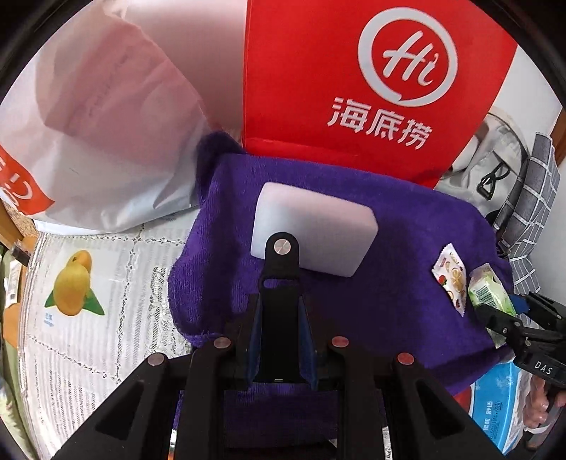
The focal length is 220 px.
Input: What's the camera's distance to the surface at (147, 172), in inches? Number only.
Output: 4.9
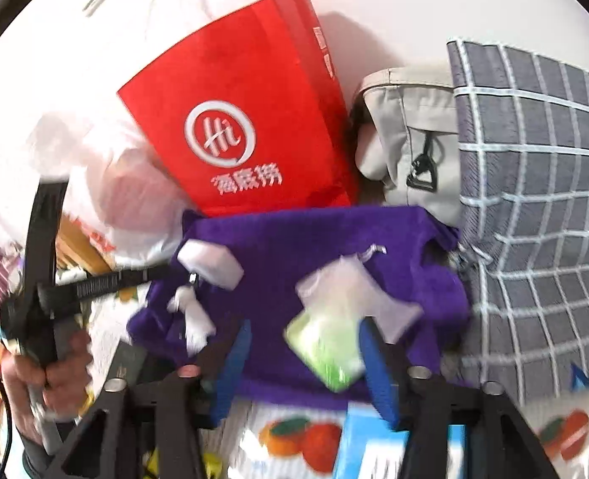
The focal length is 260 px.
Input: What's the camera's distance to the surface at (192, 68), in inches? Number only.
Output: 8.0
